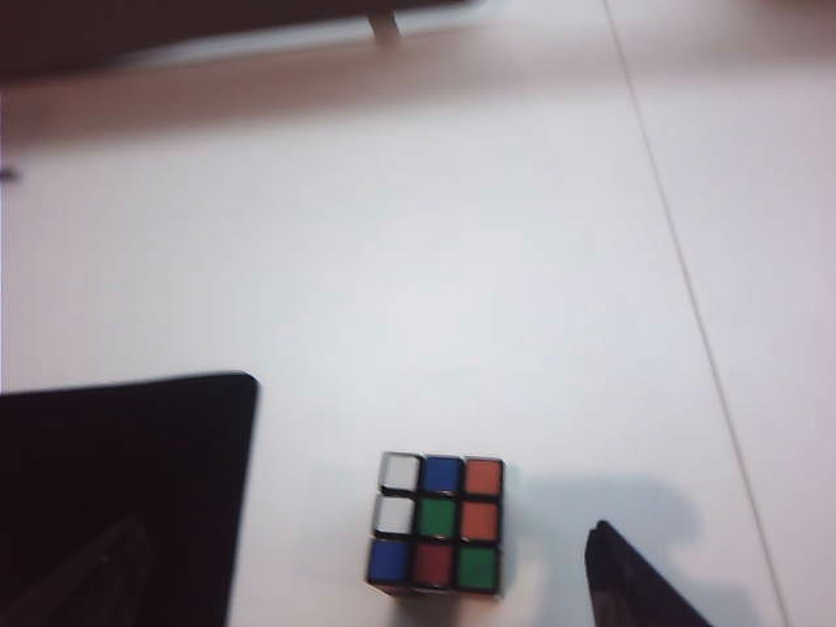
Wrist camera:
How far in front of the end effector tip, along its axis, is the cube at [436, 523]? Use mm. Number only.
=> 114
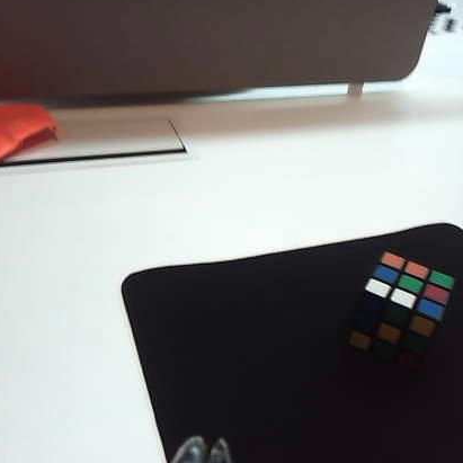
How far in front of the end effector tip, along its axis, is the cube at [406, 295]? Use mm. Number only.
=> 251
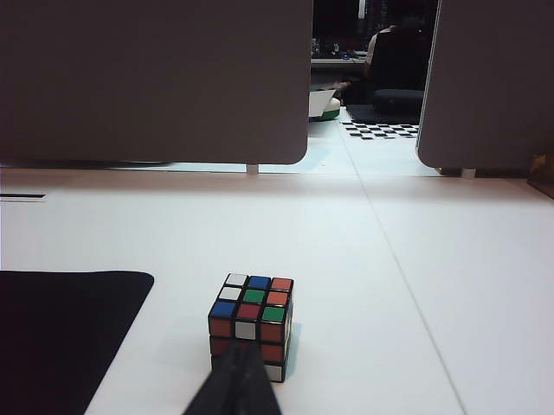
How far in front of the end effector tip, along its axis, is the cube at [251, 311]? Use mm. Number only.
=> 145
